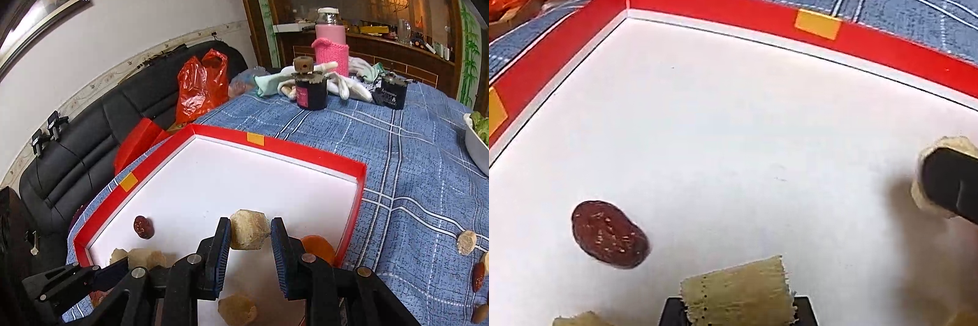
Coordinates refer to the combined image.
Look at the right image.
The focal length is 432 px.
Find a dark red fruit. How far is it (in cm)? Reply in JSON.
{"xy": [609, 234], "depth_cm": 14.0}
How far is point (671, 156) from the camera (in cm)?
18.5
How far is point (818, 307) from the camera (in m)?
0.146
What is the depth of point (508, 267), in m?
0.145
